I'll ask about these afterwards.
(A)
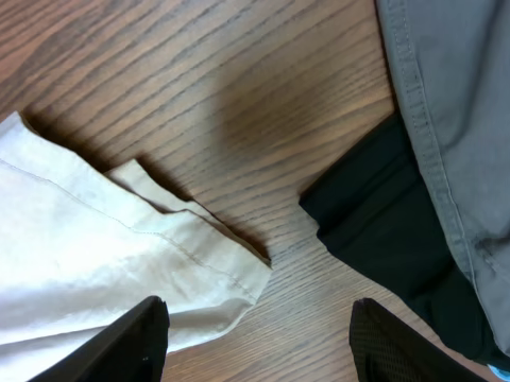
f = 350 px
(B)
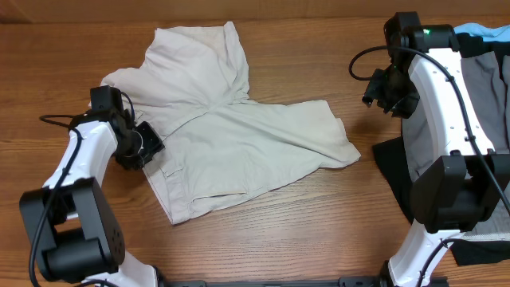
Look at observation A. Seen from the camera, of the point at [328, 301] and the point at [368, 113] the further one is the point at [328, 301].
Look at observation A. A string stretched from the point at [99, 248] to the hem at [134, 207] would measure 4.3cm.
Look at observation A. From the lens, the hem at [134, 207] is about 24.0cm away.
